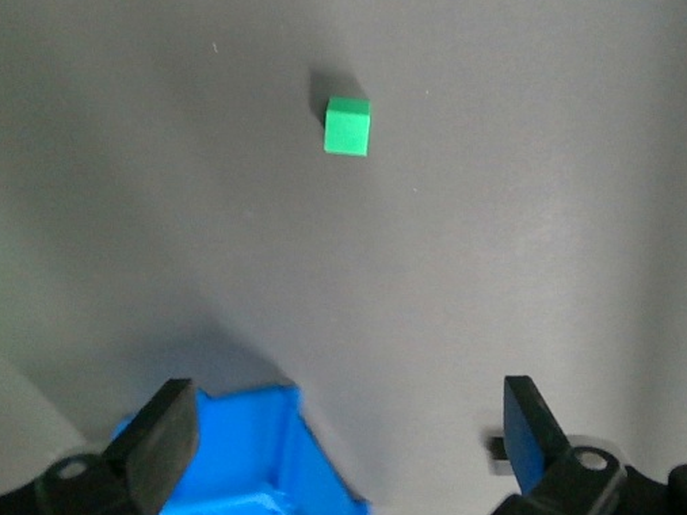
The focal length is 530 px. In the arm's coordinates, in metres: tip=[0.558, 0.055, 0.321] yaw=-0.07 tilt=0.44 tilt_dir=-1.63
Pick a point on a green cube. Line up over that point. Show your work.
Green cube: at (348, 115)
Where the gripper would land: (369, 91)
Gap right in the image ≈ -0.015 m
Gap up in the image ≈ -0.010 m
Image right, in the arm's axes = (cos(yaw), sin(yaw)) = (cos(-0.07), sin(-0.07)) = (0.998, -0.070)
Image up, in the arm's axes = (-sin(yaw), cos(yaw)) = (0.070, 0.998)
Move = gap right · image right + gap up · image up = -0.015 · (0.998, -0.070) + (-0.010) · (0.070, 0.998) = (-0.016, -0.009) m
New position = tip + move = (0.558, 0.055) + (-0.016, -0.009) = (0.542, 0.046) m
Distance to move = √((-0.016)² + (-0.009)²) = 0.018 m
Already lined up (within 0.02 m)? 0.018 < 0.02, so yes
